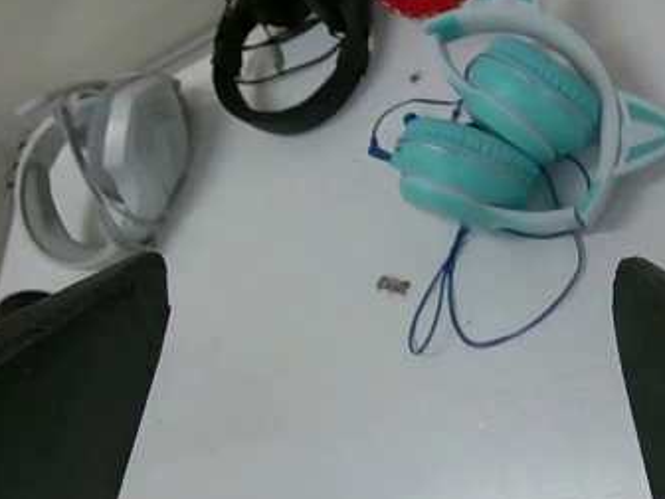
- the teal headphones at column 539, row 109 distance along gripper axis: 23.2 cm.
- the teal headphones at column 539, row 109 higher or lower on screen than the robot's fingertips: Higher.
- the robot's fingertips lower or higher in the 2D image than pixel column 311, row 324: Higher.
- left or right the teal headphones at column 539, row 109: Right.
